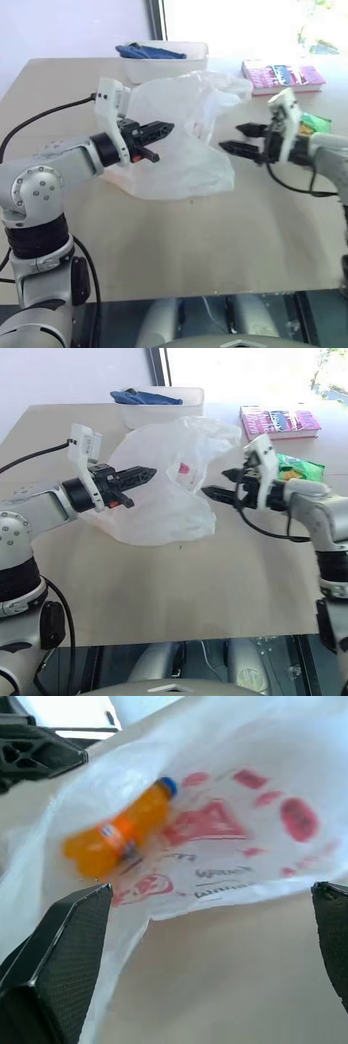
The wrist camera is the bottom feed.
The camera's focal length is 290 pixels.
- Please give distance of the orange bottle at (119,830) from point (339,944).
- 22.4 centimetres
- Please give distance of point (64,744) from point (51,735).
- 0.7 centimetres
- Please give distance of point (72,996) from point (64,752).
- 11.6 centimetres
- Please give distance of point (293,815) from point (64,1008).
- 22.1 centimetres
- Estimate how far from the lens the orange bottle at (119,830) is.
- 27.2 centimetres
